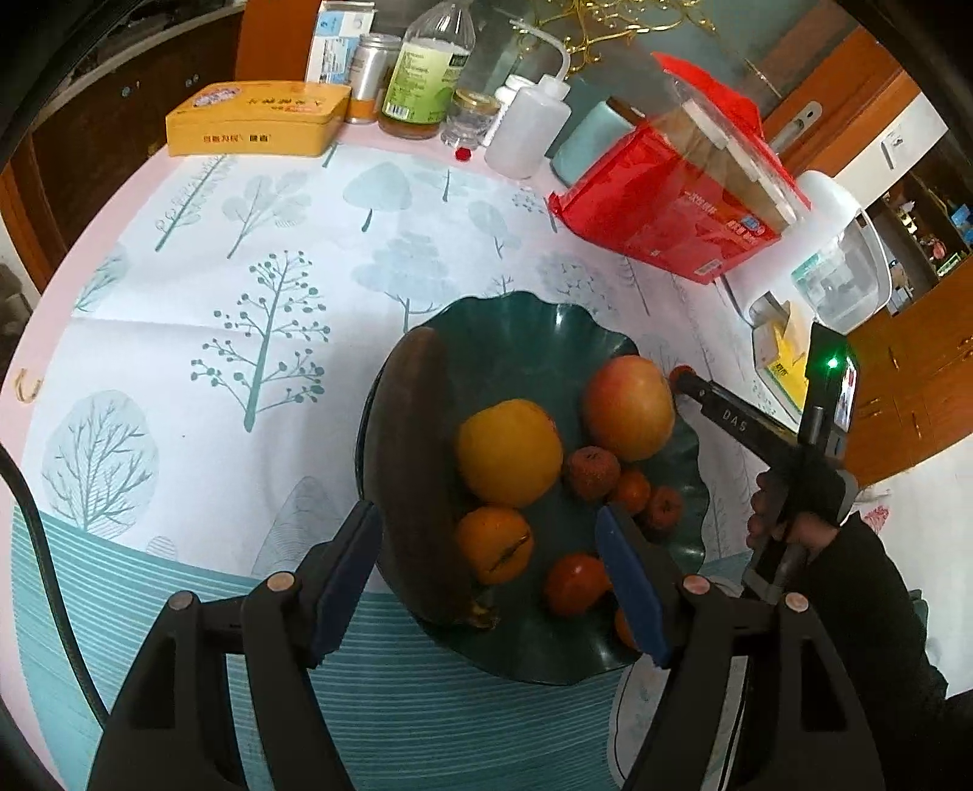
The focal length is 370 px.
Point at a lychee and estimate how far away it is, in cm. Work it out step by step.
Position in the image: (592, 473)
Edge pixels: (570, 487), (615, 457)
Apparent size = sqrt((615 - 570)^2 + (487 - 457)^2) = 54 px
Actual size ≈ 3.1 cm
Depth = focal length * actual size / apparent size = 370 * 3.1 / 54 = 21.2 cm
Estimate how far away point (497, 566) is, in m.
0.153
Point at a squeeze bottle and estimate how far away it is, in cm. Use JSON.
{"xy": [529, 122], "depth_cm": 29.7}
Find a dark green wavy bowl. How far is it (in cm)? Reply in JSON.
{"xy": [523, 329], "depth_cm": 24.1}
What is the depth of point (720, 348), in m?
0.393
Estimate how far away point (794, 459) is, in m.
0.165
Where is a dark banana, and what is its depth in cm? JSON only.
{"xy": [419, 469], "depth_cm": 14.5}
